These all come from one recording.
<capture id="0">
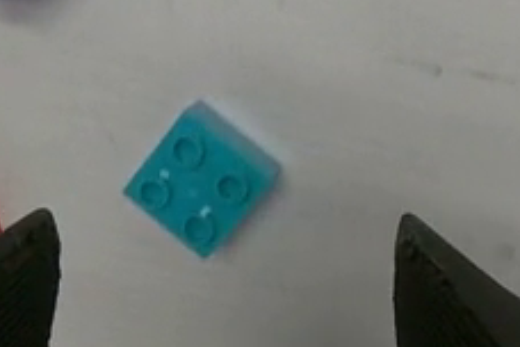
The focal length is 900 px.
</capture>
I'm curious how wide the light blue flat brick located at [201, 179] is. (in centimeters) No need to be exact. ~3 centimetres
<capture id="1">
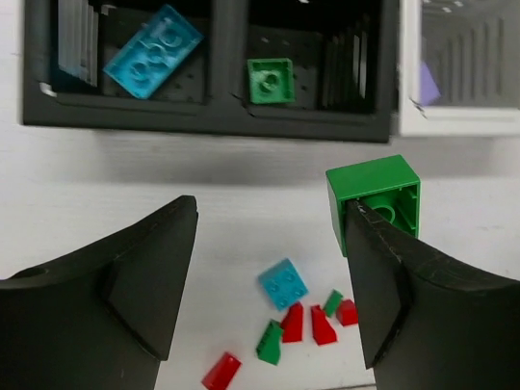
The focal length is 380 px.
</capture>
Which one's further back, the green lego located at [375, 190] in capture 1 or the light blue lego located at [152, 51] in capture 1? the light blue lego
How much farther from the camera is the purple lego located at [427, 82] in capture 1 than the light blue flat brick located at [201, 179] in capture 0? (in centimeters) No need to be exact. 4 centimetres
